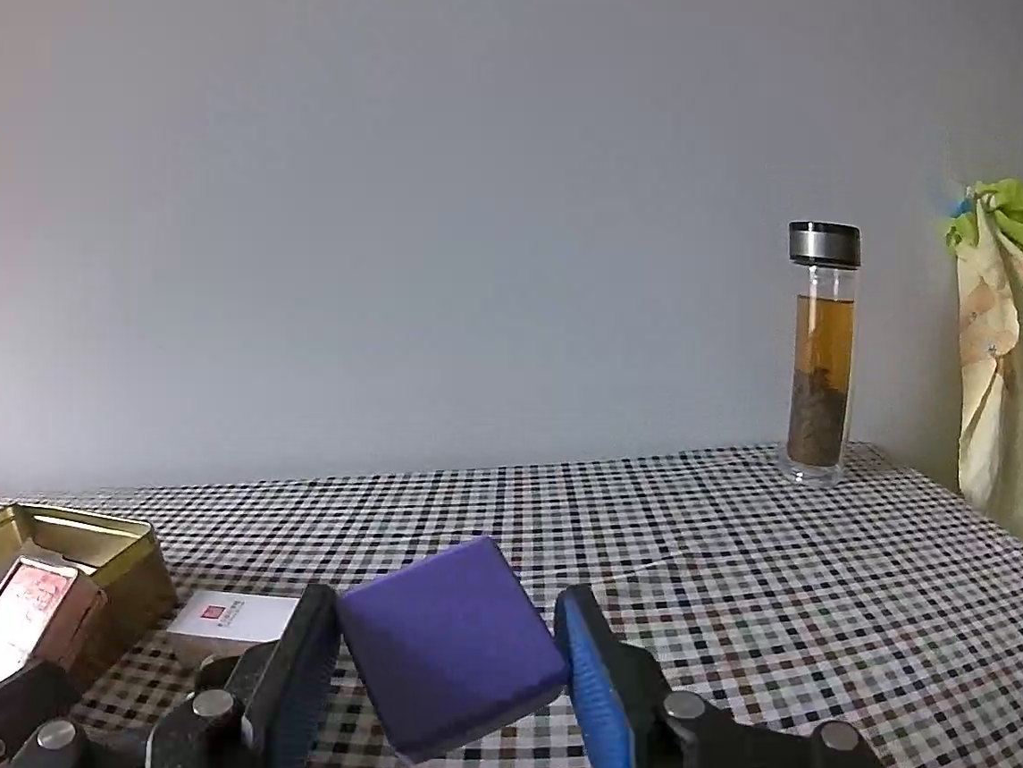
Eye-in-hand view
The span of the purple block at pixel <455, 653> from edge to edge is 37mm.
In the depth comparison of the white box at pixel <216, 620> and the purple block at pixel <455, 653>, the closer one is the purple block.
